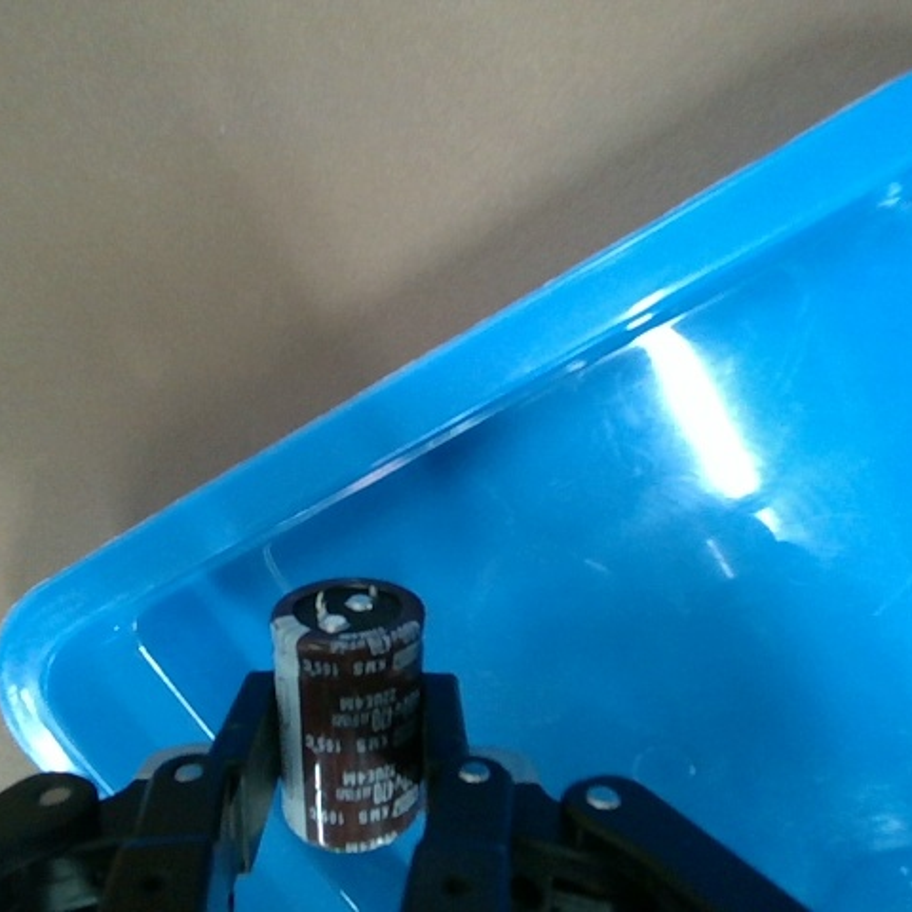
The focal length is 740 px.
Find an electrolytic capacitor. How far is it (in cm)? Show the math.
Pixel: (348, 635)
Opposite edges: (347, 580), (347, 852)
Size in pixels = 852 - 580 = 272 px
True size ≈ 5.1 cm
Depth = focal length · true size / size in pixels = 740 · 5.1 / 272 = 13.9 cm
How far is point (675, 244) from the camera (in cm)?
12.5
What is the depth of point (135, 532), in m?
0.154
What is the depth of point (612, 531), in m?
0.177
